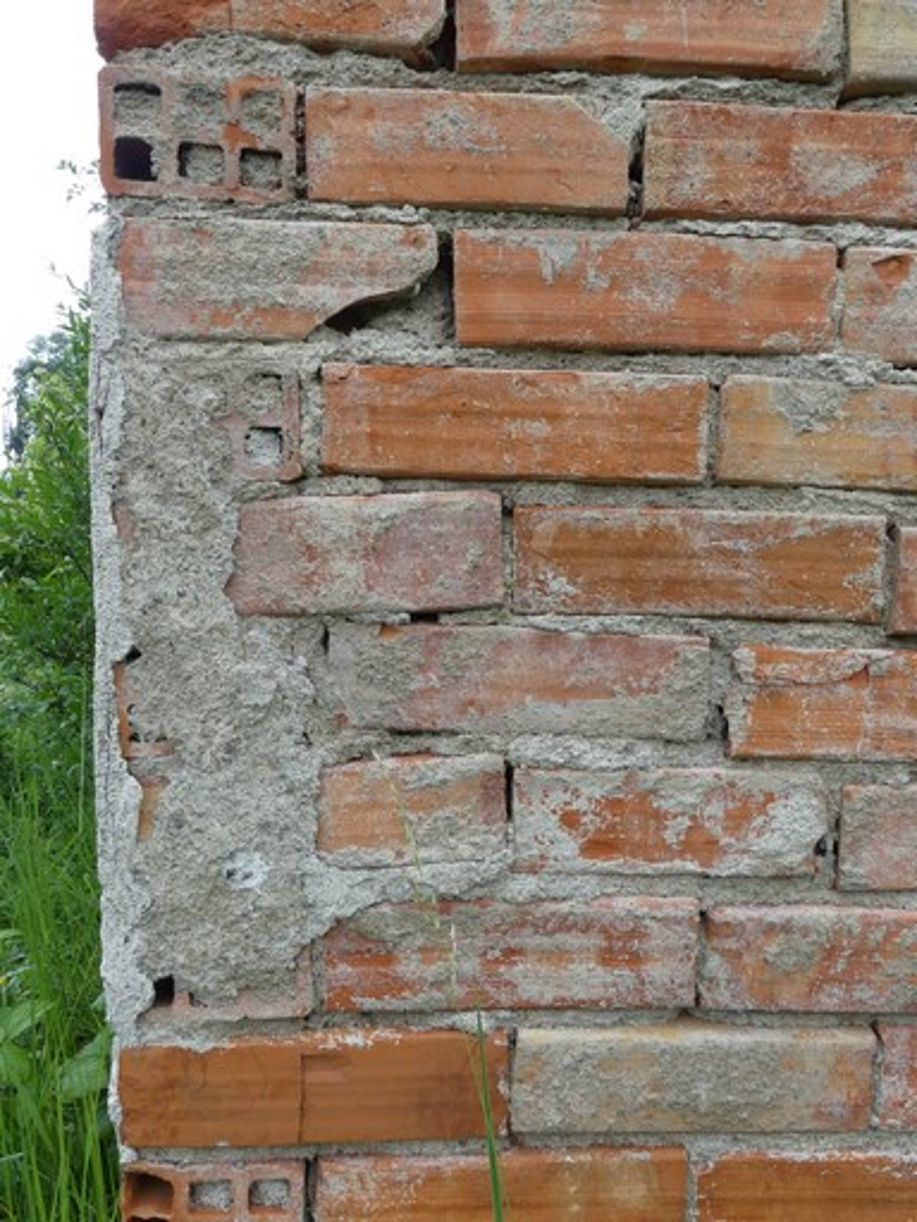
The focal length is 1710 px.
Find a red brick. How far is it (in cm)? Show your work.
Position in the image: (311, 1091)
Edge pixels: (120, 1101), (502, 1077)
Span in pixels = √((502 − 120)² + (1101 − 1077)²) = 383 px
Real span ≈ 24.8 cm
Distance from the camera = focal length × real span / span in pixels = 1710 × 24.8 / 383 = 110.7 cm
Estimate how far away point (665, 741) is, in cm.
111.2
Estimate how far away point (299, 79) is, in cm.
106.6
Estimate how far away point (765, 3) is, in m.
1.072
